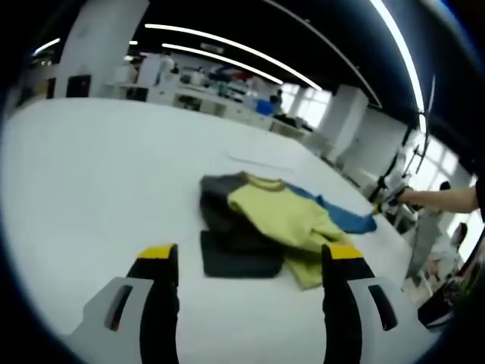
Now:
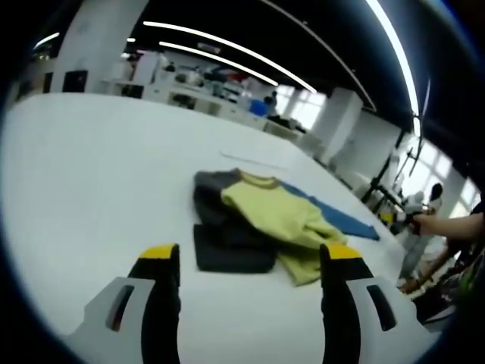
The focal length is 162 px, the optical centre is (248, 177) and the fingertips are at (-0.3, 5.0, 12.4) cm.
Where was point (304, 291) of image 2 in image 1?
[309, 294]
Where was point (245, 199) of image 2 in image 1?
[252, 204]
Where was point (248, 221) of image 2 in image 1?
[255, 226]
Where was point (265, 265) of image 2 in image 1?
[272, 270]
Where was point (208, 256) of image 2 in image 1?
[215, 262]
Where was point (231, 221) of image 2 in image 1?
[238, 227]
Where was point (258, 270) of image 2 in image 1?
[265, 275]
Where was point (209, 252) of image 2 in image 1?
[216, 258]
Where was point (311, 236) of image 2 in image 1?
[318, 241]
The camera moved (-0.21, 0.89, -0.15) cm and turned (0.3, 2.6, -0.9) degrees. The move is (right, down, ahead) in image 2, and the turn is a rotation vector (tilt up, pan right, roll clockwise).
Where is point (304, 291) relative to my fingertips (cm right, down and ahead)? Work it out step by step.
Match in image 1: (309, 294)
Lens distortion: too large to triangulate
Estimated depth ≈ 17.7 cm
Right of the camera ≈ 7.9 cm
Down from the camera ≈ 16.1 cm
Offset = (right, down, depth) − fingertips = (7.9, 16.1, 17.7) − (-0.3, 5.0, 12.4) = (8.2, 11.1, 5.3) cm
Between the fingers? no
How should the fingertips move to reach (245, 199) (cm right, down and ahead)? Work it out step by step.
Match in image 1: (252, 204)
Lens distortion: small
With the camera's turn undone = (252, 204) rotated by (-0.3, -2.6, 0.9) degrees = (244, 205)
Parallax in y = 205 − 199 = 6 px, too small to triangulate
Estimated depth ≈ 31.5 cm
Right of the camera = (x − centre x) × depth ÷ focal length = (245 − 248) × 31.5 ÷ 162 = -0.6 cm
Down from the camera = (y − centre y) × depth ÷ focal length = (199 − 177) × 31.5 ÷ 162 = 4.3 cm
Offset = (right, down, depth) − fingertips = (-0.6, 4.3, 31.5) − (-0.3, 5.0, 12.4) = (-0.3, -0.7, 19.1) cm
Between the fingers? no
